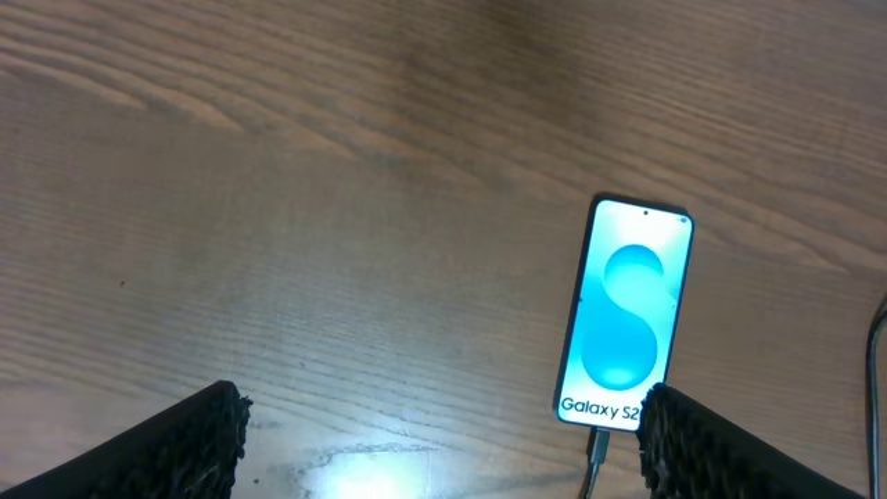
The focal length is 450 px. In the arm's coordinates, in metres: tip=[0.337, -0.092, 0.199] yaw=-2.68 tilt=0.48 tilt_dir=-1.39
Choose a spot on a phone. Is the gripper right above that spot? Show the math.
Phone: at (639, 230)
Where the gripper would land: (400, 301)
Offset right in the image ≈ 0.163 m
Offset up in the image ≈ 0.049 m
Image right, in the arm's axes = (cos(yaw), sin(yaw)) = (cos(-2.68), sin(-2.68)) = (-0.895, -0.445)
Image up, in the arm's axes = (-sin(yaw), cos(yaw)) = (0.445, -0.895)
Move = offset right × image right + offset up × image up = 0.163 × (-0.895, -0.445) + 0.049 × (0.445, -0.895) = (-0.124, -0.116) m
Goal = tip + move = (0.337, -0.092) + (-0.124, -0.116) = (0.213, -0.208) m
Distance to move = √((-0.124)² + (-0.116)²) = 0.170 m
Lined up (within 0.02 m)? 0.170 ≥ 0.02, so no
